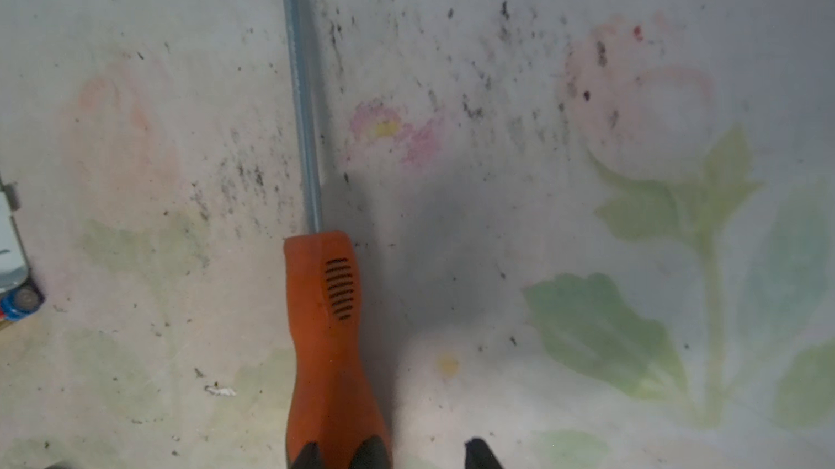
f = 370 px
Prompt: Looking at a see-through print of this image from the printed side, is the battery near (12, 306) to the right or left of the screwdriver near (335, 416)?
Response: Left.

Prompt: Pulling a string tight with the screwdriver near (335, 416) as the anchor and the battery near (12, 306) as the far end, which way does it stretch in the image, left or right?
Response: Left.

